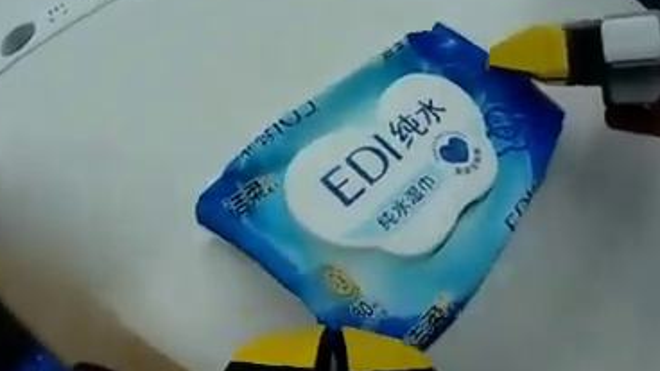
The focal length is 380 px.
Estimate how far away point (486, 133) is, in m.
0.182
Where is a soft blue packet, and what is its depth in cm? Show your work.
Position in the image: (386, 189)
Endpoints: (306, 102), (494, 258)
Size in pixels = sqrt((494 - 306)^2 + (258 - 102)^2) = 244 px
Actual size: about 11.4 cm
Depth = focal length * actual size / size in pixels = 380 * 11.4 / 244 = 17.8 cm
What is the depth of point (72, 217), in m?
0.174
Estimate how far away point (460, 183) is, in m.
0.167
